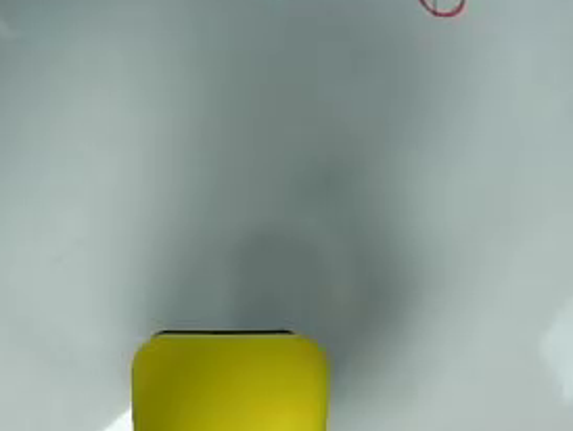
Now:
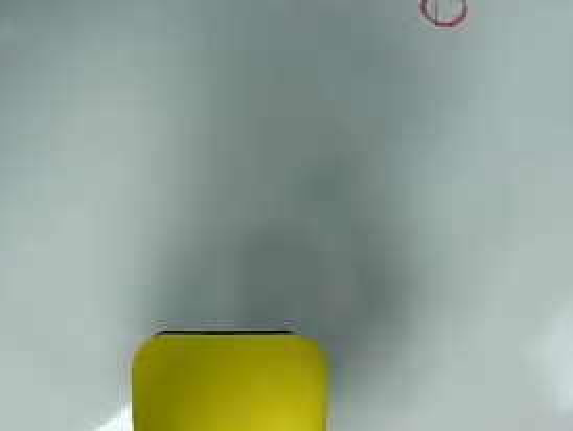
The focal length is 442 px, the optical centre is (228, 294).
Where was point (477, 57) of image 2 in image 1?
[476, 50]
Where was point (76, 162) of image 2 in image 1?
[77, 163]
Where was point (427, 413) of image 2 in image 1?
[431, 407]
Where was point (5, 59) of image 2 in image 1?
[4, 62]
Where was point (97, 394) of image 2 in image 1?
[98, 394]
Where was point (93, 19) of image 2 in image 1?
[90, 21]
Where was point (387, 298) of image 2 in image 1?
[390, 293]
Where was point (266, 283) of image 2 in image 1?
[268, 280]
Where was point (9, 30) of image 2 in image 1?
[7, 33]
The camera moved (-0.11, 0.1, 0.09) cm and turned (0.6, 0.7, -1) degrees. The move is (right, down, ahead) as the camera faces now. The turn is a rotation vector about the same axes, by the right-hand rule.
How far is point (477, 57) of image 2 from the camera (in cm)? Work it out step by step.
Same point in image 1: (476, 50)
Lens distortion: too large to triangulate
Depth by eye: about 16.9 cm
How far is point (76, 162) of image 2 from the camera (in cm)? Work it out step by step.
Same point in image 1: (77, 163)
Lens distortion: too large to triangulate
Depth by eye: about 15.9 cm
